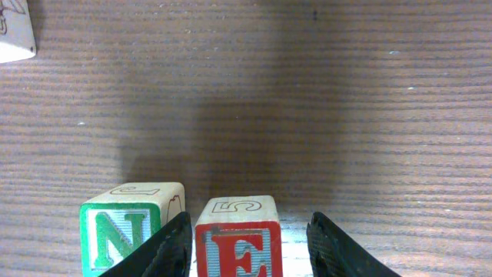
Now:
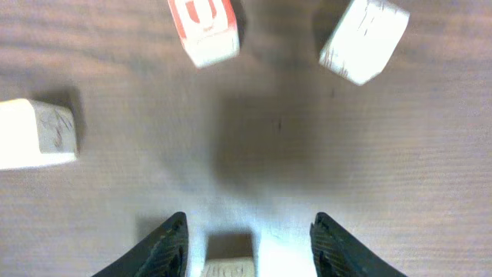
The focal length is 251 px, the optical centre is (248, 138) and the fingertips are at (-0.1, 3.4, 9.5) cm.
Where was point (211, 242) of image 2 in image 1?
[215, 183]
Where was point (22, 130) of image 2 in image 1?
out of view
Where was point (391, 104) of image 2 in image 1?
out of view
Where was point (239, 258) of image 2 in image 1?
[256, 195]
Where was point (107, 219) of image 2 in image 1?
[82, 142]
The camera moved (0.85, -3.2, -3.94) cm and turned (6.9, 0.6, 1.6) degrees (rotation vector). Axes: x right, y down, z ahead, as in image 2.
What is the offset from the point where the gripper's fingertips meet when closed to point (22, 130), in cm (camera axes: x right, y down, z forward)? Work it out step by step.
Same point in image 1: out of view, so can't triangulate
Depth: about 12.6 cm
Right of the camera: about -11.5 cm
Down from the camera: about -0.4 cm
From the fingertips = (right, down, depth) - fingertips = (-11.5, -0.4, 12.6) - (-0.1, 3.4, 9.5) = (-11.4, -3.8, 3.1) cm
Between the fingers? no
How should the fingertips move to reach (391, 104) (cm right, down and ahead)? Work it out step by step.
Same point in image 1: out of view, so can't triangulate
Depth: about 15.3 cm
Right of the camera = (x - centre x) * depth / focal length = (391 - 248) * 15.3 / 251 = 8.7 cm
Down from the camera = (y - centre y) * depth / focal length = (104 - 138) * 15.3 / 251 = -2.1 cm
From the fingertips = (right, down, depth) - fingertips = (8.7, -2.1, 15.3) - (-0.1, 3.4, 9.5) = (8.8, -5.5, 5.8) cm
Between the fingers? no
